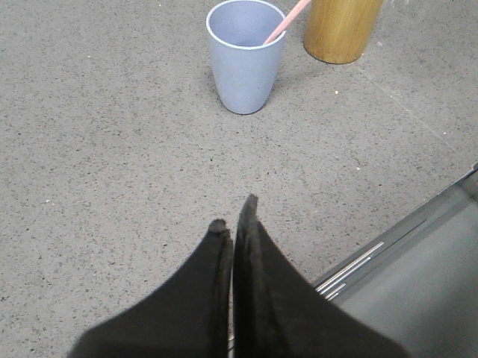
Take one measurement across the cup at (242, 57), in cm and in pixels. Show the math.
Real size ≈ 6.9 cm
Opposite edges: (210, 57), (280, 57)
Size in the image = 280 − 210 = 70 px
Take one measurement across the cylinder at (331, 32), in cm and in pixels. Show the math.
Real size ≈ 7.9 cm
Opposite edges: (305, 32), (370, 32)
Size in the image = 370 − 305 = 65 px
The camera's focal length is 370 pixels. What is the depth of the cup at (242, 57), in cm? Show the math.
Depth = focal length × real size ÷ size in the image = 370 × 6.9 ÷ 70 = 36.5 cm
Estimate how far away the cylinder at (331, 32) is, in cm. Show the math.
Depth = focal length × real size ÷ size in the image = 370 × 7.9 ÷ 65 = 45.0 cm
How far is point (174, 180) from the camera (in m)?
0.377
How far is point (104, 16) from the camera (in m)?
0.530
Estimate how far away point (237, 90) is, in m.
0.387
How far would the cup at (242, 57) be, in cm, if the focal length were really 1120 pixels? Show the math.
Depth = focal length × real size ÷ size in the image = 1120 × 6.9 ÷ 70 = 110.4 cm
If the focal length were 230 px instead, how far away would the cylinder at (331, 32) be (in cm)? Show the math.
Depth = focal length × real size ÷ size in the image = 230 × 7.9 ÷ 65 = 28.0 cm
